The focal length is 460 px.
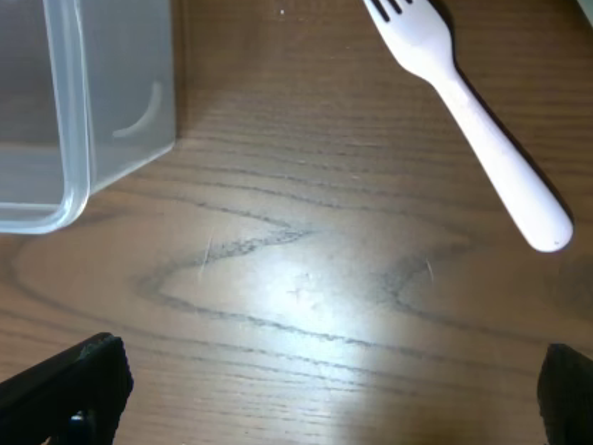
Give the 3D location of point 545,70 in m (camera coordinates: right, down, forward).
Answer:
(0.114, -0.069, 0.201)

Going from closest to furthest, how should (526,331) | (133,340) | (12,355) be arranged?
1. (526,331)
2. (133,340)
3. (12,355)

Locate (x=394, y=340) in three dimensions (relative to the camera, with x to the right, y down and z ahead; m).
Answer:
(0.055, 0.066, 0.259)

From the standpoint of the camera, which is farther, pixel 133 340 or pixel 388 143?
pixel 133 340

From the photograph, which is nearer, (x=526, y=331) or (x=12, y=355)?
(x=526, y=331)

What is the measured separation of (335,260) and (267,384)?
9.4 cm

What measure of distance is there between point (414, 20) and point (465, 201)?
90 mm

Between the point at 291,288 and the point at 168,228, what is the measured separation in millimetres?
77

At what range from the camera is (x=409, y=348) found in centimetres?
25.9

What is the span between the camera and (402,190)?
232 millimetres

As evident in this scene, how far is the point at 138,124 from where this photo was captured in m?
0.23

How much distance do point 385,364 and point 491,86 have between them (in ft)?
0.53

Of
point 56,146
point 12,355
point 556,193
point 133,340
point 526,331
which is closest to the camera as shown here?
point 556,193

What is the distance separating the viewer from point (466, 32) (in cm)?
20.3

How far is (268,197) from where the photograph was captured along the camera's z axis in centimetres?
24.8

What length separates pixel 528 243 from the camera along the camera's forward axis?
22.7 centimetres

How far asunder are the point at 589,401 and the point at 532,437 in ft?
0.74

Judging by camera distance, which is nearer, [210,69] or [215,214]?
[210,69]

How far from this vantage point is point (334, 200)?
0.792ft

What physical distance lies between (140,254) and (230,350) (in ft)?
0.26

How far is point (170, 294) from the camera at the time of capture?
280 millimetres

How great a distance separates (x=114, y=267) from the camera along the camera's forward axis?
0.28 metres

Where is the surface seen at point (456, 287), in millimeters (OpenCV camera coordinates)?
(86, 35, 243)
